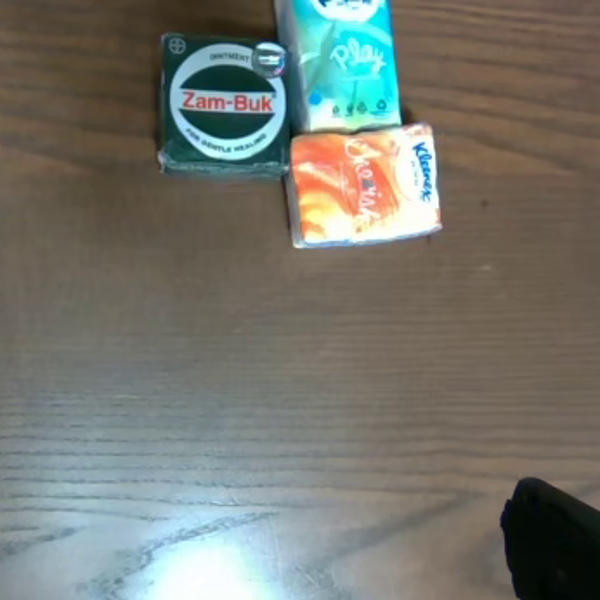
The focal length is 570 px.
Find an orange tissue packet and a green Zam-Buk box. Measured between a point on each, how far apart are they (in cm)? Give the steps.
Orange tissue packet: at (365, 181), depth ≈ 27.3 cm
Green Zam-Buk box: at (226, 123), depth ≈ 27.0 cm
Difference across the image ≈ 7.2 cm
Depth difference = 27.3 - 27.0 = 0.3 cm
Distance = √(difference across the image² + depth difference²) = √(7.2² + 0.3²) = 7.2 cm
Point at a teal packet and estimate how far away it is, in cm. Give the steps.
Location: (333, 32)
Edge pixels: (291, 68), (394, 57)
Apparent size = √((394 - 291)² + (68 - 57)²) = 104 px
Real size ≈ 5.0 cm
Distance from the camera = focal length · real size / apparent size = 570 · 5.0 / 104 = 27.4 cm
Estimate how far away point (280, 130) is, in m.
0.272
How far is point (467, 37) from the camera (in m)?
0.309
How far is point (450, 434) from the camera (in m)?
0.314
